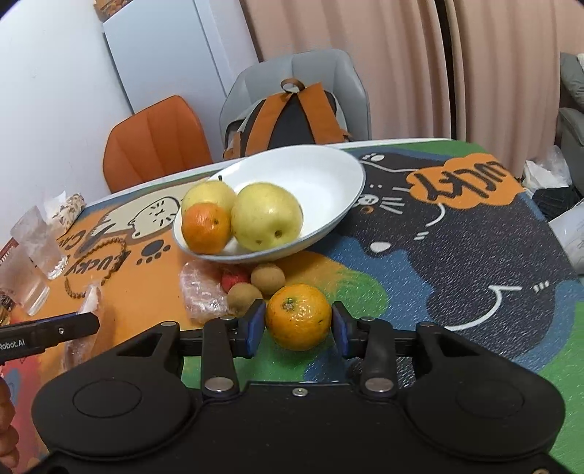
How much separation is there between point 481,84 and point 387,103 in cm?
56.0

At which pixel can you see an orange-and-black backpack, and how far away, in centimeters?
(292,117), 64.6 centimeters

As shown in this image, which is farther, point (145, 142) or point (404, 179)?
point (145, 142)

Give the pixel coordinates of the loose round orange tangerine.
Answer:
(298, 316)

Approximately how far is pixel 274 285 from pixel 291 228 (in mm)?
45

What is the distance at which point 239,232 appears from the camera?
205 mm

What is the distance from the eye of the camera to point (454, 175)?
280mm

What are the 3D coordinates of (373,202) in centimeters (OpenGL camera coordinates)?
(7.7, 4.0, -27.7)

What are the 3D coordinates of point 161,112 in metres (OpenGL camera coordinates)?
(-0.561, 0.524, -0.915)

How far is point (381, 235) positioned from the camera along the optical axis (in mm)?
236

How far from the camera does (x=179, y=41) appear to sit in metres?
0.778

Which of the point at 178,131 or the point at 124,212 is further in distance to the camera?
the point at 178,131

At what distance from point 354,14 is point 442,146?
114.1cm

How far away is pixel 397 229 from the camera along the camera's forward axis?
0.238m

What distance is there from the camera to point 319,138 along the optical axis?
0.612 m

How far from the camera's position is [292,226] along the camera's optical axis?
203mm

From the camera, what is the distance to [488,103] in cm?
107.9

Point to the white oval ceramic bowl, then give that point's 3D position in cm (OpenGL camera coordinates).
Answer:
(329, 190), at (3.1, 5.4, -28.9)

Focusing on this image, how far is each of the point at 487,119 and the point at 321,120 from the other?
119.6 centimetres

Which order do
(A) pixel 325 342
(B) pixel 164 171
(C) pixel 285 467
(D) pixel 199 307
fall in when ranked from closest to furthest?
(C) pixel 285 467, (A) pixel 325 342, (D) pixel 199 307, (B) pixel 164 171
